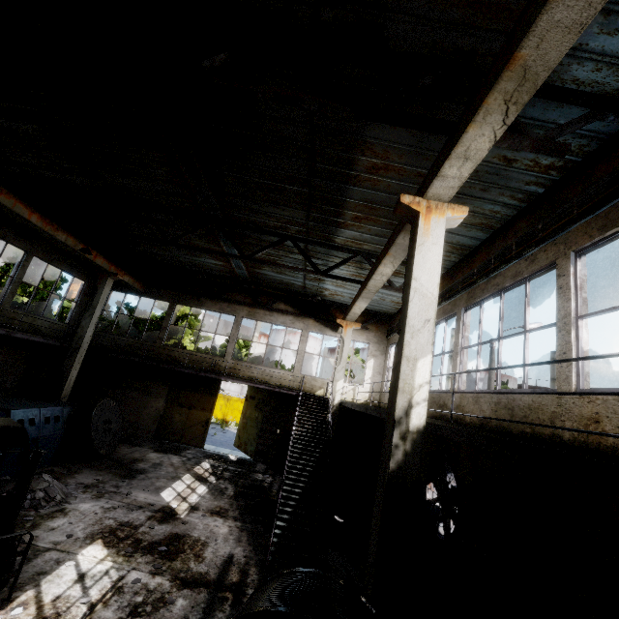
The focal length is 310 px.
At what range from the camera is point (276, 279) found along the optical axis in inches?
675

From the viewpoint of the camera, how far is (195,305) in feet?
61.4

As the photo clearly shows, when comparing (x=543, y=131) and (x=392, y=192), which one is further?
(x=392, y=192)

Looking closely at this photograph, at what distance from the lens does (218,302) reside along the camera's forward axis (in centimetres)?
1881

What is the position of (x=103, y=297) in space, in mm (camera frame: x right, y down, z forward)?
(-10242, -600, 15352)

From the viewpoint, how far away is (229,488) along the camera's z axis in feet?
38.7

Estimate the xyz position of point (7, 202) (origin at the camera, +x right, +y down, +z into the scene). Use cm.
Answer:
(-977, -345, 1000)

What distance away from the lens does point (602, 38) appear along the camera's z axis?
4305 millimetres

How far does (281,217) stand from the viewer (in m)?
10.8

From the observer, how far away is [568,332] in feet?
18.4

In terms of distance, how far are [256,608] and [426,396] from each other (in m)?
3.28

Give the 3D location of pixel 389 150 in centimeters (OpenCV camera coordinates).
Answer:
(180, -359, 698)

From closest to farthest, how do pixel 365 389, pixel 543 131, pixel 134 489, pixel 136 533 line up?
pixel 543 131 → pixel 136 533 → pixel 134 489 → pixel 365 389

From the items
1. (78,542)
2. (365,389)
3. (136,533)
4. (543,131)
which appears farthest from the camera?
(365,389)

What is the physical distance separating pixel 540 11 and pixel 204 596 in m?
9.69

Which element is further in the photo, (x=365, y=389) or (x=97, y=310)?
(x=365, y=389)

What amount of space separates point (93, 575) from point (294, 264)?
11769 mm

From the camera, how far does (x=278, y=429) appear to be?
1708 cm

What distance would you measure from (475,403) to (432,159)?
20.1 feet

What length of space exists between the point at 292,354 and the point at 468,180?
6347 centimetres

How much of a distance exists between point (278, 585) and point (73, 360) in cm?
1524

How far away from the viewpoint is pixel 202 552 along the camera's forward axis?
7.29 m
